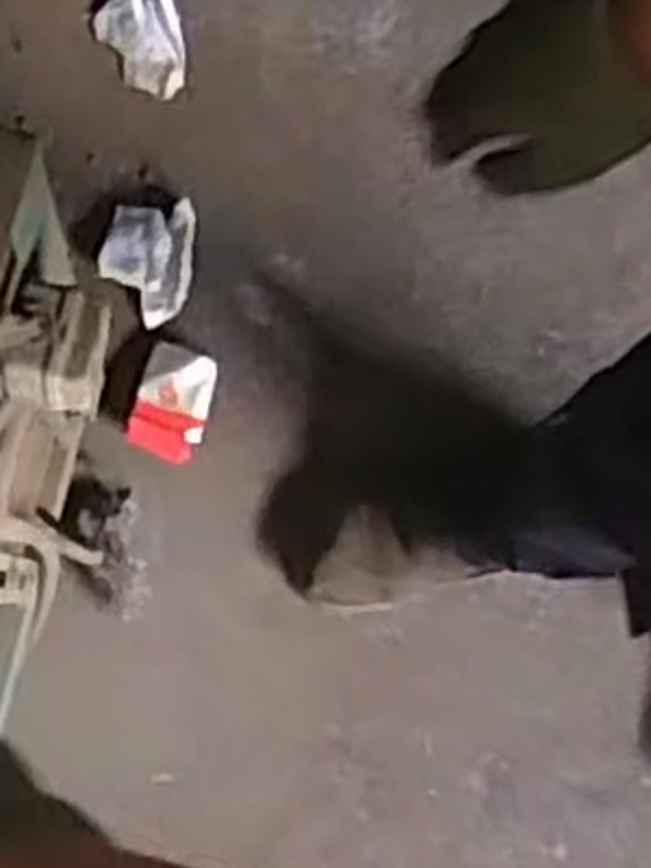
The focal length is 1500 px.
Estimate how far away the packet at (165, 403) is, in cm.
143.1
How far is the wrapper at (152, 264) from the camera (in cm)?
143.4
